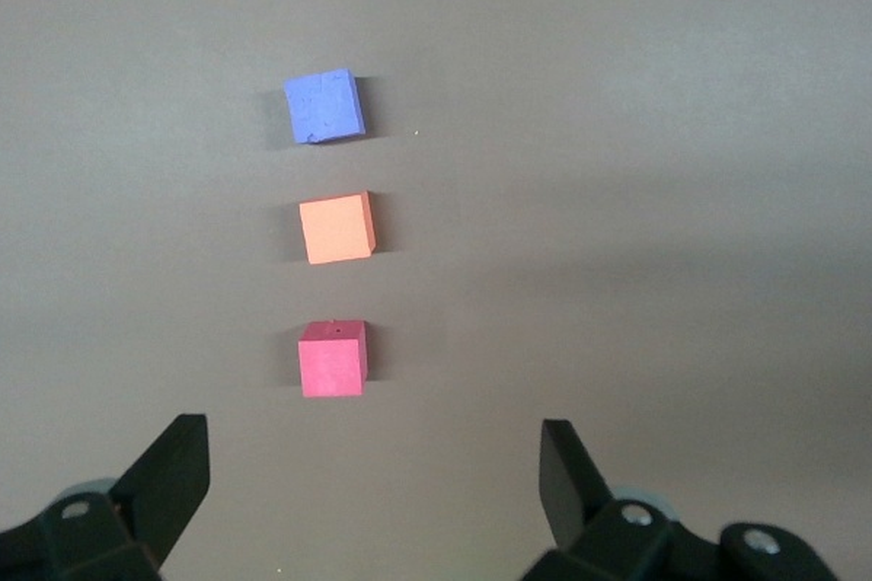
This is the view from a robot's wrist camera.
> how much left or right till im lined up with the purple-blue cube @ (325, 108)
No need to be exact.
7 cm left
> Left/right offset of the orange block @ (337, 230) with respect to the end effector? No need to be exact.
6 cm left
> How far must the jaws travel forward to reach the level of the pinkish-red cube @ (332, 361)? No need to be exact.
39 cm
> Which way is the pinkish-red cube @ (332, 361), left or right of the gripper jaws?
left
> How far away from the viewer does the purple-blue cube @ (325, 108) sit? No need to be exact.
52 cm
> how far ahead of the gripper tips is the orange block @ (337, 230) along its axis
No need to be exact.
38 cm
